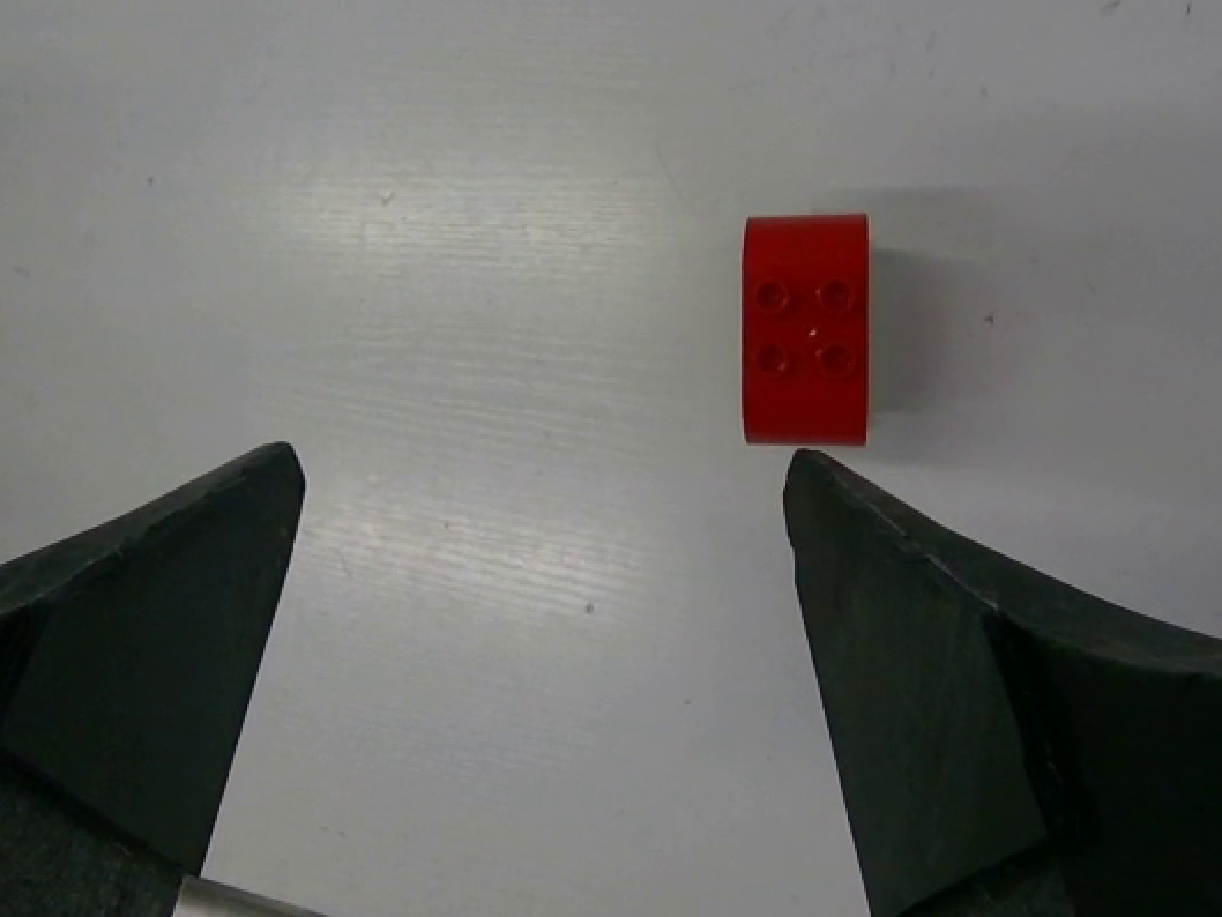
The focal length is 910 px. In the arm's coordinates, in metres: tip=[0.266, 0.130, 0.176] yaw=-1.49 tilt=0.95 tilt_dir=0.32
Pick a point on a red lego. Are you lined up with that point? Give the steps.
Red lego: at (807, 264)
Going straight down, the gripper lands at: (714, 429)
Gap right in the picture ≈ 0.036 m
Gap up in the picture ≈ 0.045 m
Picture right, in the arm's axes = (cos(yaw), sin(yaw)) = (cos(-1.49), sin(-1.49)) = (0.081, -0.997)
Picture up, in the arm's axes = (-sin(yaw), cos(yaw)) = (0.997, 0.081)
Move = gap right × picture right + gap up × picture up = 0.036 × (0.081, -0.997) + 0.045 × (0.997, 0.081) = (0.048, -0.032) m
New position = tip + move = (0.266, 0.130) + (0.048, -0.032) = (0.314, 0.098) m
Length of the move = √(0.048² + (-0.032)²) = 0.058 m
Lined up (within 0.02 m)? 0.058 ≥ 0.02, so no
